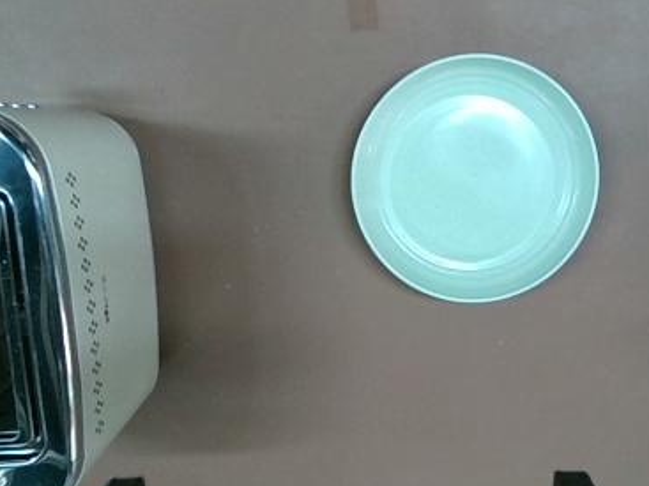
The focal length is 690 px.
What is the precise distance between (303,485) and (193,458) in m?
0.099

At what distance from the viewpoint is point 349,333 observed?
0.589 meters

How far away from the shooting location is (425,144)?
1.805 ft

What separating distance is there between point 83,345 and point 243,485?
0.827ft

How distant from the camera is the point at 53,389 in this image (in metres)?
0.418

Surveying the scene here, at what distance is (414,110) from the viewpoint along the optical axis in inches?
21.33

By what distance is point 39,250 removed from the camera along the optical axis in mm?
403

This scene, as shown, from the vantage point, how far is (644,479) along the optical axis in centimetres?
60.0

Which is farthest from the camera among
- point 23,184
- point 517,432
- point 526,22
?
point 517,432

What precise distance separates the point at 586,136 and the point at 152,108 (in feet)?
1.145

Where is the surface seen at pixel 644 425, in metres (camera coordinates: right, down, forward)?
(0.288, 0.164, 0.591)

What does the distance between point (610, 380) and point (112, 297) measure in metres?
0.418

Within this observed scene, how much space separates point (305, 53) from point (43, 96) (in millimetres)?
211

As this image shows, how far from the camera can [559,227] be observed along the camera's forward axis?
551mm

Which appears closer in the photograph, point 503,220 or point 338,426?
point 503,220

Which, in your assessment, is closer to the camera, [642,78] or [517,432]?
[642,78]

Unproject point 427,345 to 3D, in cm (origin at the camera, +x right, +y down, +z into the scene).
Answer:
(8.9, 8.8, 58.8)

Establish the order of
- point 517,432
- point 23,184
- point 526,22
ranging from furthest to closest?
point 517,432, point 526,22, point 23,184

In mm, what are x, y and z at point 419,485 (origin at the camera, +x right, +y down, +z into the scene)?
(86, 217, 611)

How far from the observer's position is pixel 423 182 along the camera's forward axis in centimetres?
55.6

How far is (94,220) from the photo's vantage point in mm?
452

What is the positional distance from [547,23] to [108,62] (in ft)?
1.159

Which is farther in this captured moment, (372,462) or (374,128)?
(372,462)
